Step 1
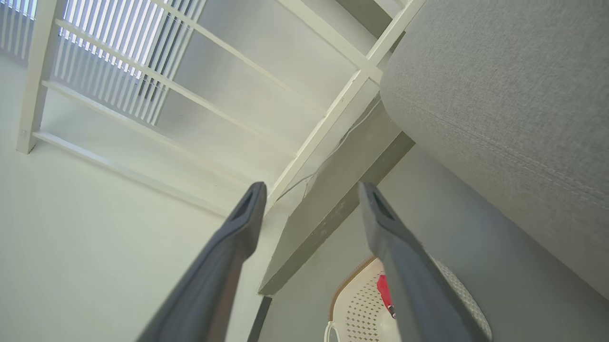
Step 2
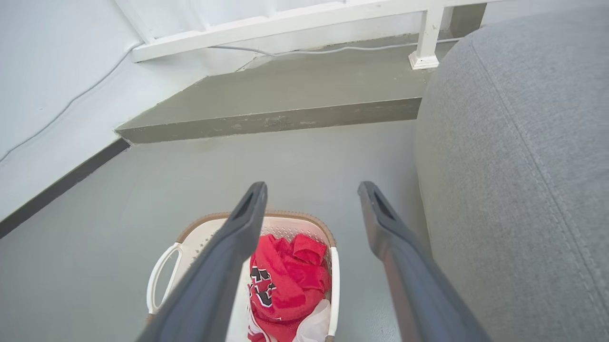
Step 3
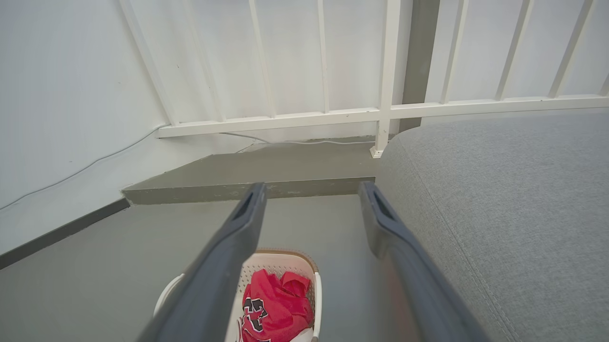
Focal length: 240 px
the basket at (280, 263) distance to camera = 0.51 meters
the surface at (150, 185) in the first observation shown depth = 0.91 meters
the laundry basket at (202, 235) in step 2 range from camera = 0.44 meters
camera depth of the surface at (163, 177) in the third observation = 0.94 meters
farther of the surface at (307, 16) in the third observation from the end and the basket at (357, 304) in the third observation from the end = the surface at (307, 16) in the third observation from the end
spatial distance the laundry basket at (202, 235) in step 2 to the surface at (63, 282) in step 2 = 0.49 meters
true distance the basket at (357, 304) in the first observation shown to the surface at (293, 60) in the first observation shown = 0.87 meters
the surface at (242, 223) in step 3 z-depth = 0.08 meters
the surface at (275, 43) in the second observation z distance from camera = 0.82 meters
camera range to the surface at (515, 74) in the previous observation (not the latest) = 0.22 meters
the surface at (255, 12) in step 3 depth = 0.67 meters
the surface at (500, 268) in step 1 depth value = 0.41 meters
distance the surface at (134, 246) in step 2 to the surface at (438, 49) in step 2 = 0.99 meters
